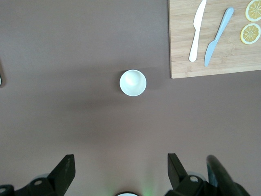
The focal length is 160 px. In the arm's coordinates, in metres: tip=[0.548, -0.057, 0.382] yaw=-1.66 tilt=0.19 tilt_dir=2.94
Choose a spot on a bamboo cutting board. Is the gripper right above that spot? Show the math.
Bamboo cutting board: at (179, 61)
Spot straight below the gripper: (129, 83)
Error right in the image: about 0.161 m
Error up in the image: about 0.068 m
Image right, in the arm's axes = (cos(yaw), sin(yaw)) = (cos(-1.66), sin(-1.66)) = (-0.089, -0.996)
Image up, in the arm's axes = (-sin(yaw), cos(yaw)) = (0.996, -0.089)
Move = error right * image right + error up * image up = 0.161 * (-0.089, -0.996) + 0.068 * (0.996, -0.089) = (0.053, -0.166) m
Target = tip + move = (0.548, -0.057) + (0.053, -0.166) = (0.601, -0.223) m
Length of the move = sqrt(0.053^2 + (-0.166)^2) = 0.174 m
Lined up (within 0.02 m)? 0.174 >= 0.02, so no
